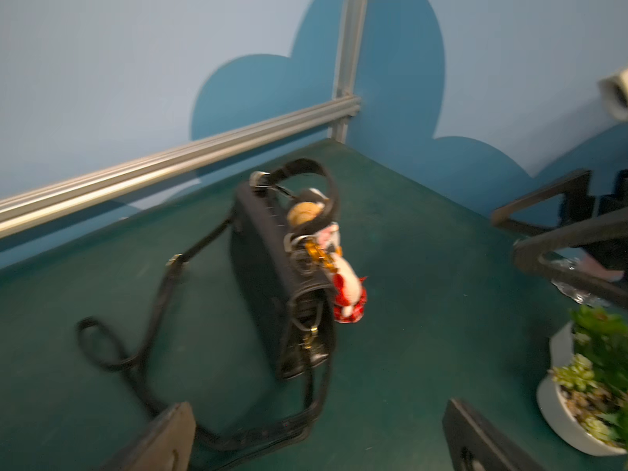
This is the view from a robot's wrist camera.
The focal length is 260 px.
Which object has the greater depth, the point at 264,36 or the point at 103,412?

point at 264,36

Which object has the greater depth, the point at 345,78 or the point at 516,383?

point at 345,78

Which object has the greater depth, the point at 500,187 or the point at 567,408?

point at 500,187

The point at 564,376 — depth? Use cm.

26.1

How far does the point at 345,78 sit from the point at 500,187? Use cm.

40.4

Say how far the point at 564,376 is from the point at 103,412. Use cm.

46.0

